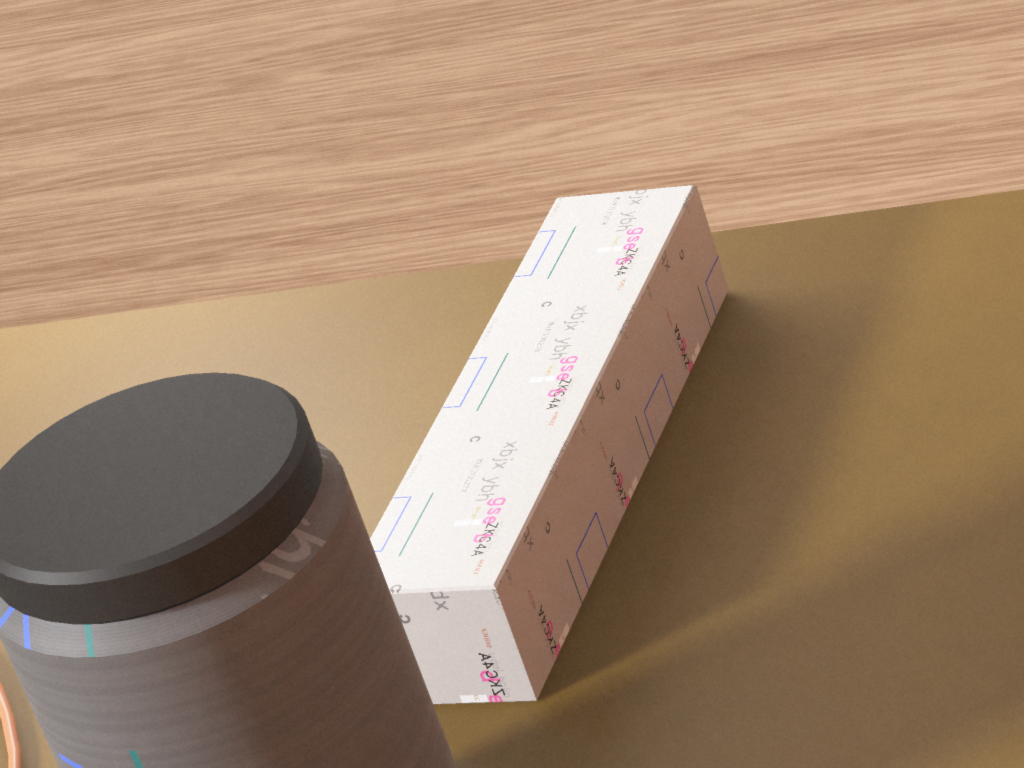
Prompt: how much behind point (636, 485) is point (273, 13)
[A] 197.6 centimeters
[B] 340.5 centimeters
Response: [A]

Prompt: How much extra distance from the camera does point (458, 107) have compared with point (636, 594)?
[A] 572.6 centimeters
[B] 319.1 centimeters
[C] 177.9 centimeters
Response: [C]

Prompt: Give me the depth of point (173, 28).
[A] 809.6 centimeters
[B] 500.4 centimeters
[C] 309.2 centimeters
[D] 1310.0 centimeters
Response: [C]

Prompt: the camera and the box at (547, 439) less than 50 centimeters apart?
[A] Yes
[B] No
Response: [B]

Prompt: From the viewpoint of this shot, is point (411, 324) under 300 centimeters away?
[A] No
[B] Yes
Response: [B]

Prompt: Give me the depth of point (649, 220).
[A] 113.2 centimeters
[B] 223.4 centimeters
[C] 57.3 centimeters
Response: [A]

